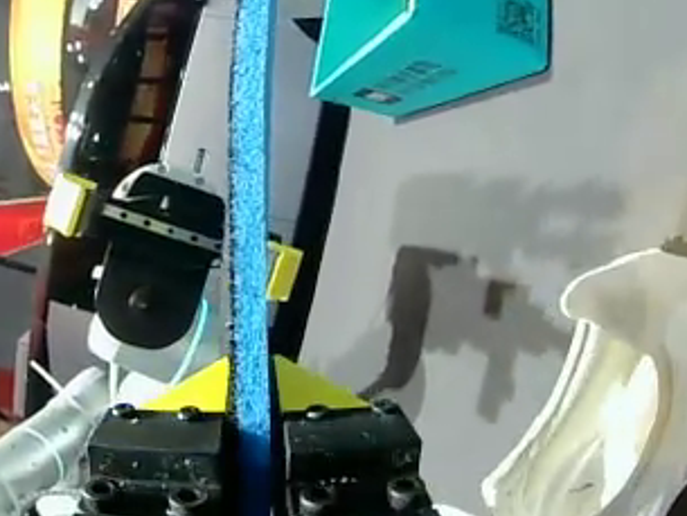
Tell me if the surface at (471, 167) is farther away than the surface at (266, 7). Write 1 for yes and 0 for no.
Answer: 1
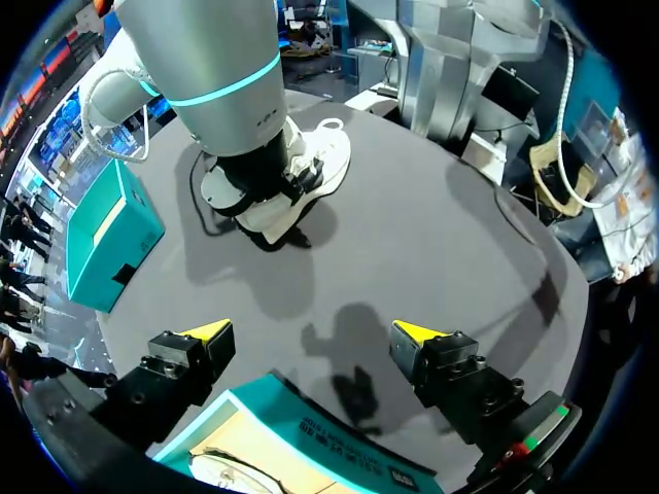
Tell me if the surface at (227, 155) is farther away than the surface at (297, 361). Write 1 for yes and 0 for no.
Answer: 0
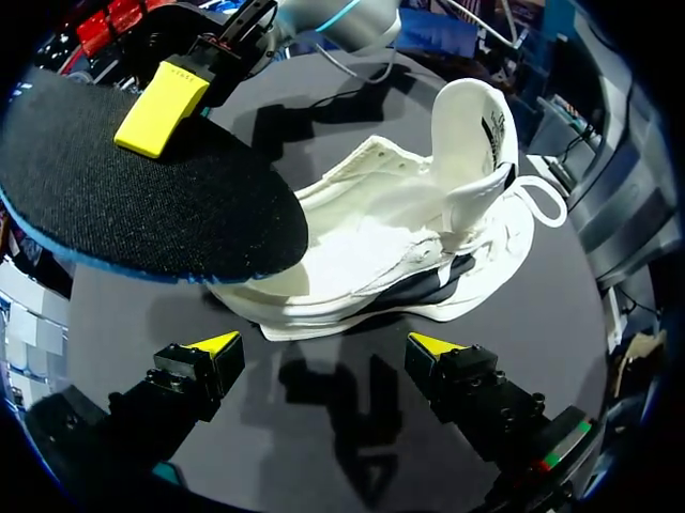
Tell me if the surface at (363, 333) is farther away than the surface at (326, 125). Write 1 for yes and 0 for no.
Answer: 0
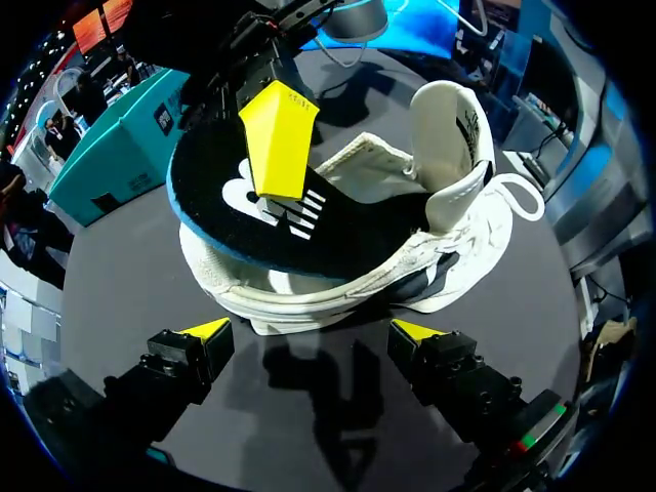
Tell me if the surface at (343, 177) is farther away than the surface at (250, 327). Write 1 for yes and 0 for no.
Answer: 0
